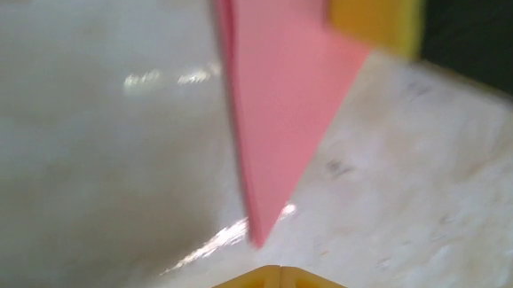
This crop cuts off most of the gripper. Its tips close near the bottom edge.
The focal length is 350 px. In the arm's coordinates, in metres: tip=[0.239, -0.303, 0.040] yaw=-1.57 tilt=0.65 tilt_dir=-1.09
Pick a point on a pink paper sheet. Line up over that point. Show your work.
Pink paper sheet: at (293, 69)
Going straight down, the gripper lands at: (235, 247)
Gap right in the image: about 0.022 m
Gap up in the image: about 0.059 m
Image right, in the arm's axes = (cos(yaw), sin(yaw)) = (cos(-1.57), sin(-1.57)) = (0.001, -1.000)
Image up, in the arm's axes = (-sin(yaw), cos(yaw)) = (1.000, 0.001)
Move = gap right * image right + gap up * image up = 0.022 * (0.001, -1.000) + 0.059 * (1.000, 0.001) = (0.059, -0.022) m
Goal = tip + move = (0.239, -0.303) + (0.059, -0.022) = (0.298, -0.325) m
Length of the move = sqrt(0.059^2 + (-0.022)^2) = 0.063 m
Lined up before moving (within 0.02 m)? 0.063 >= 0.02, so no
